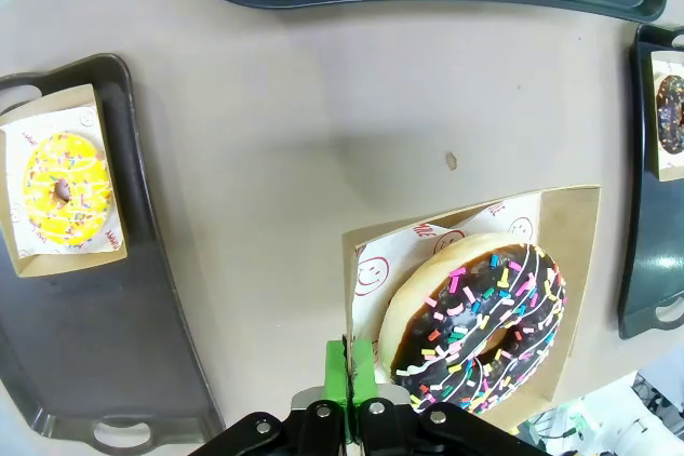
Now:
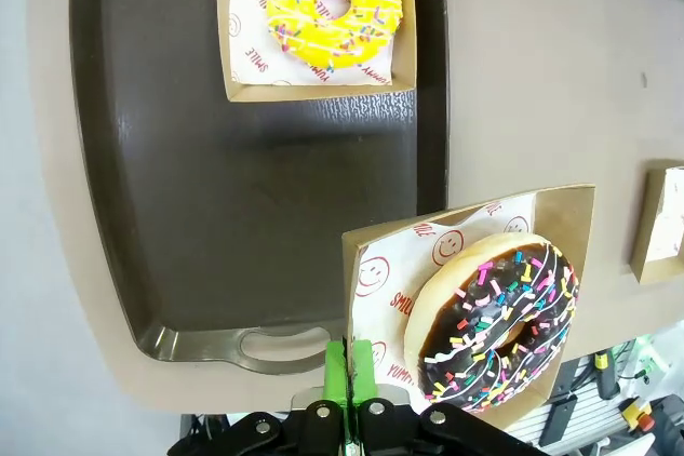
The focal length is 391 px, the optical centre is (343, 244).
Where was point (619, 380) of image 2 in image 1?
[544, 440]
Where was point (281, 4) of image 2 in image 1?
[27, 203]
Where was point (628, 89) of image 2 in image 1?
[421, 180]
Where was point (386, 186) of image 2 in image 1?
[152, 322]
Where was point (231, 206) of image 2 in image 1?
[57, 337]
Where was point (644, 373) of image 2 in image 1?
[575, 431]
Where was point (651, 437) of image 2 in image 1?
out of view
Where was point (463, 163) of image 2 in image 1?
[215, 298]
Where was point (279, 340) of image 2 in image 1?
[119, 430]
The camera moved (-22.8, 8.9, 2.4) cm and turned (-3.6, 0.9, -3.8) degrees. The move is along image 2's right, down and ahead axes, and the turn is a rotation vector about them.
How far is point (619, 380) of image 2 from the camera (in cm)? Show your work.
Same point in image 1: (544, 440)
Lens distortion: too large to triangulate
Depth by eye ≈ 67.8 cm
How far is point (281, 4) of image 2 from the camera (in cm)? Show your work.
Same point in image 1: (27, 203)
Lens distortion: too large to triangulate
Depth by eye ≈ 22.2 cm
